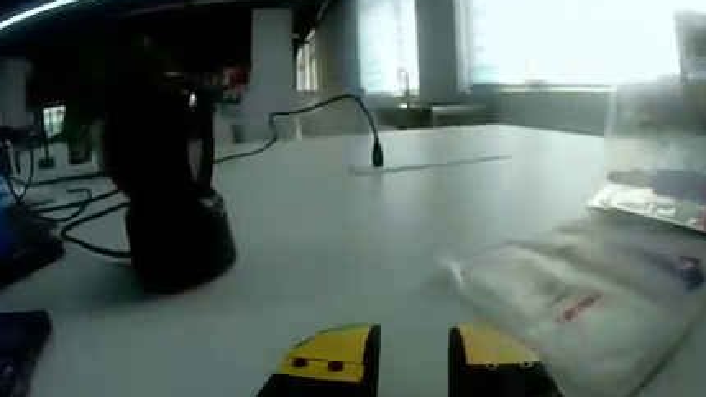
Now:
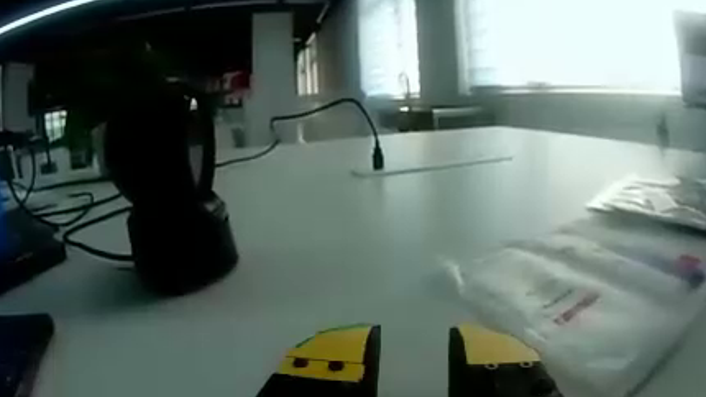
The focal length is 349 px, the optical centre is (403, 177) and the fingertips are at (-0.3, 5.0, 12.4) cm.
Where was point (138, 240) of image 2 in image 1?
[136, 236]
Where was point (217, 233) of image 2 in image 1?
[216, 230]
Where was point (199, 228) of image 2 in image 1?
[197, 225]
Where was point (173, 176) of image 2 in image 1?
[172, 172]
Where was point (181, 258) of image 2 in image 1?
[179, 254]
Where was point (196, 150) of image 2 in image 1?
[195, 145]
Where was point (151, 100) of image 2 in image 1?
[152, 96]
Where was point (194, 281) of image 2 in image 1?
[192, 278]
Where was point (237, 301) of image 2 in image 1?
[236, 298]
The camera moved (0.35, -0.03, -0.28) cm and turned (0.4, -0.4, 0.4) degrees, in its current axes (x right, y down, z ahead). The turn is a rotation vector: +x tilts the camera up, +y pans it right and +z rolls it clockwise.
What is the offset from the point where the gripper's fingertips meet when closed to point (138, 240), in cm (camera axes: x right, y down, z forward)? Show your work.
Match in image 1: (136, 236)
Lens distortion: too large to triangulate
Estimated depth ≈ 17.9 cm
Right of the camera ≈ -17.6 cm
Down from the camera ≈ 4.2 cm
From the fingertips = (right, down, depth) - fingertips = (-17.6, 4.2, 17.9) - (-0.3, 5.0, 12.4) = (-17.3, -0.8, 5.5) cm
Would closing now pinch that exact spot? no
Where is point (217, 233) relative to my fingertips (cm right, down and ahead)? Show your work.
Match in image 1: (216, 230)
Lens distortion: too large to triangulate
Estimated depth ≈ 21.4 cm
Right of the camera ≈ -12.8 cm
Down from the camera ≈ 3.9 cm
From the fingertips = (right, down, depth) - fingertips = (-12.8, 3.9, 21.4) - (-0.3, 5.0, 12.4) = (-12.5, -1.1, 9.0) cm
Would closing now pinch that exact spot? no
